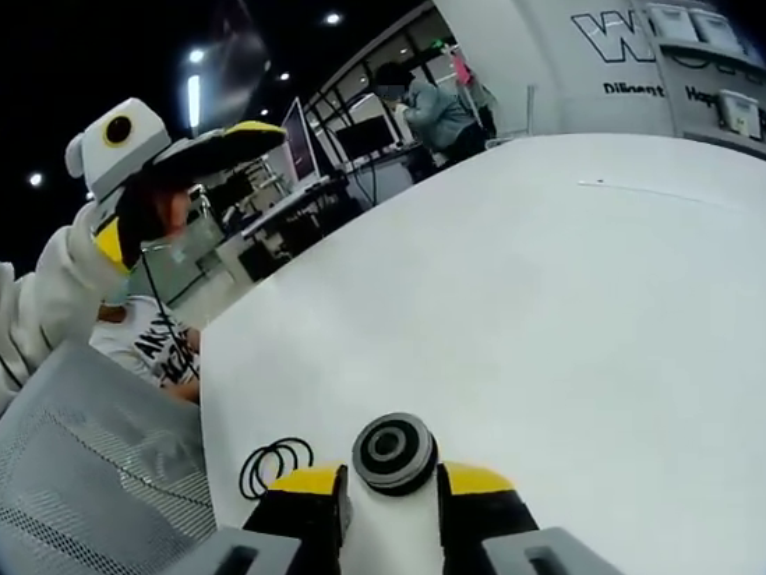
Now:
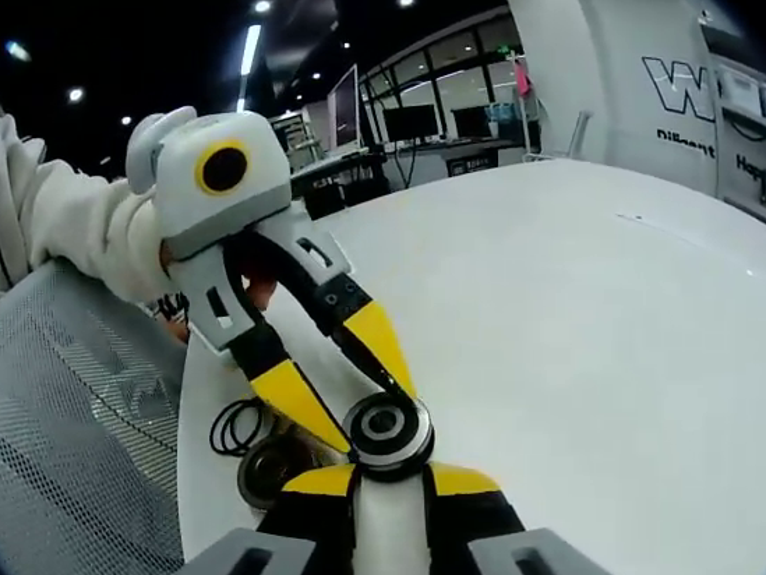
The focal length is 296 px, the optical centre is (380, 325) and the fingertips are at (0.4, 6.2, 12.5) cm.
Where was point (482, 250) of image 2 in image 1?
[454, 254]
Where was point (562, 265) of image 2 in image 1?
[533, 251]
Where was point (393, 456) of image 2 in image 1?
[398, 473]
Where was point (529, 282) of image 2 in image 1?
[503, 276]
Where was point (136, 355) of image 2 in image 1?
[151, 424]
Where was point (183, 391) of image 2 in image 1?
[205, 447]
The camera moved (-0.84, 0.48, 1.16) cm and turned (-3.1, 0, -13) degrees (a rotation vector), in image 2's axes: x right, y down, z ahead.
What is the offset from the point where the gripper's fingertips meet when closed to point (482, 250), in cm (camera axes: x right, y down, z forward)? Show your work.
Match in image 1: (454, 254)
Lens distortion: too large to triangulate
Depth ≈ 28.6 cm
Right of the camera ≈ 10.5 cm
Down from the camera ≈ -7.8 cm
From the fingertips = (right, down, depth) - fingertips = (10.5, -7.8, 28.6) - (0.4, 6.2, 12.5) = (10.1, -14.0, 16.1) cm
Between the fingers? no
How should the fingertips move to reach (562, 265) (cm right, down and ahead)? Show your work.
Match in image 1: (533, 251)
Lens distortion: too large to triangulate
Depth ≈ 22.9 cm
Right of the camera ≈ 16.6 cm
Down from the camera ≈ -5.5 cm
From the fingertips = (right, down, depth) - fingertips = (16.6, -5.5, 22.9) - (0.4, 6.2, 12.5) = (16.2, -11.7, 10.4) cm
Between the fingers? no
